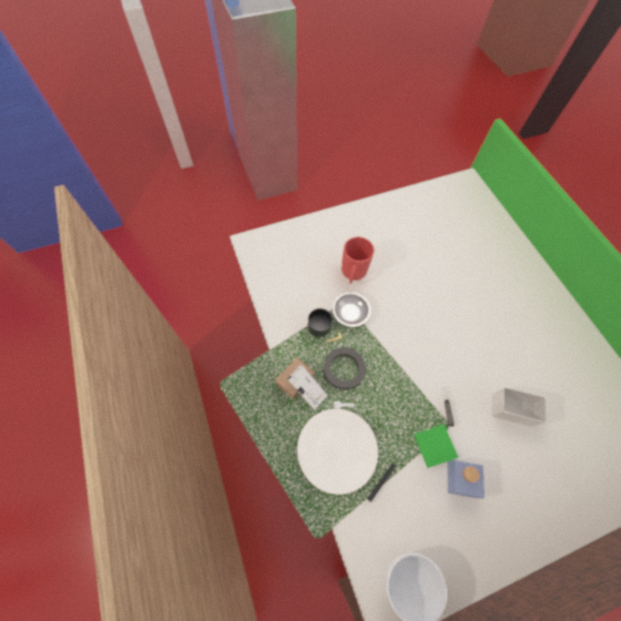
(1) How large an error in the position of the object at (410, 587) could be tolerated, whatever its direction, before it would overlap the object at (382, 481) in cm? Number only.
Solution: 11.6
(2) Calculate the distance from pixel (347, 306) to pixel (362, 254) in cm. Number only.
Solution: 17.6
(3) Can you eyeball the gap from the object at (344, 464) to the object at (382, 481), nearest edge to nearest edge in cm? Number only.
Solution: 2.5
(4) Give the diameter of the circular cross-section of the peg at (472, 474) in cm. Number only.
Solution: 3.3
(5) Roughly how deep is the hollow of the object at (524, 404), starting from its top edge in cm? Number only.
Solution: 5.9
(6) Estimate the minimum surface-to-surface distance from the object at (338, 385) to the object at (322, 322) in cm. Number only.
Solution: 5.3
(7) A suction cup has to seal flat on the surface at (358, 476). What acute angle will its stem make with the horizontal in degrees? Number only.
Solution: 73
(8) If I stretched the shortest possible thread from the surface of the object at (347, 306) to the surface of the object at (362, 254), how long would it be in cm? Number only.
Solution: 2.6
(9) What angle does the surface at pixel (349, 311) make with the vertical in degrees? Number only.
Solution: 90
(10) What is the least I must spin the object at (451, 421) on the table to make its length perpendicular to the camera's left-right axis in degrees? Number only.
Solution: 5
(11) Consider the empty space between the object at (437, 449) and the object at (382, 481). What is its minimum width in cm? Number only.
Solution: 7.3
